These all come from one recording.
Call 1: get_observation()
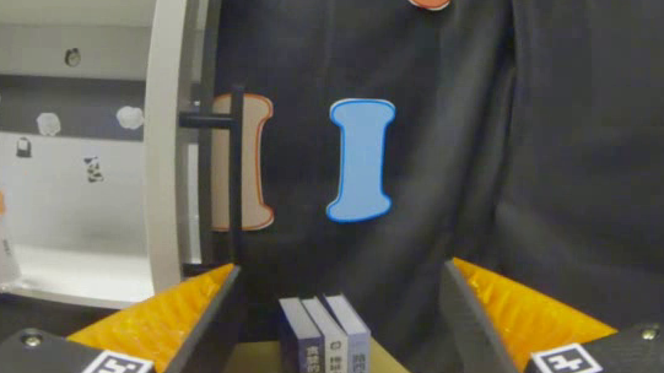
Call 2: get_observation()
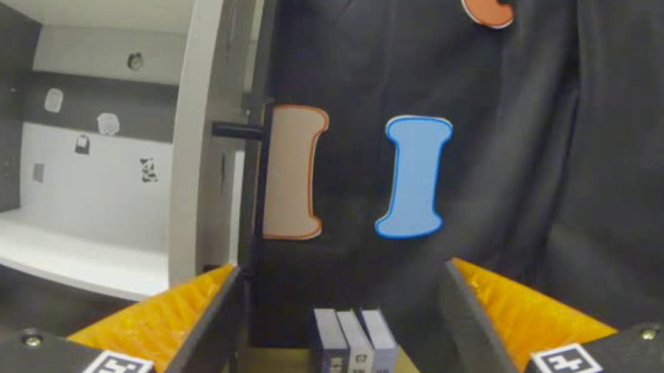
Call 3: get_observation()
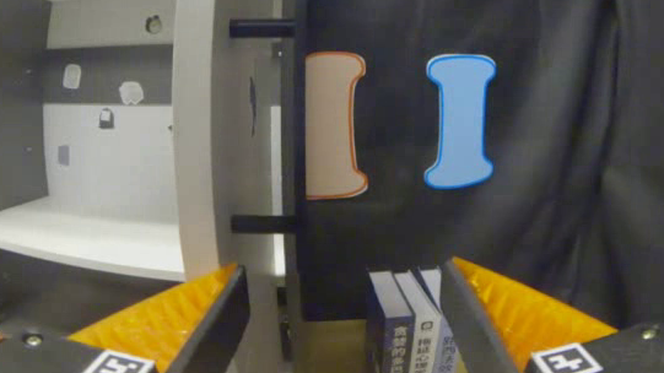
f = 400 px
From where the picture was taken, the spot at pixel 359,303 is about 87.2 cm away.
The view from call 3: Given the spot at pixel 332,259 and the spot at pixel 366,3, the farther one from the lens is the spot at pixel 332,259.
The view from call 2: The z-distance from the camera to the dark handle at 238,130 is 22.5 cm.
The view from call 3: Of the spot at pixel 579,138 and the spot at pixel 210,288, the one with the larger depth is the spot at pixel 579,138.
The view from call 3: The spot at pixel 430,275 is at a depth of 62.5 cm.
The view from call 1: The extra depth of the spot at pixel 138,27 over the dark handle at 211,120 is 38.6 cm.
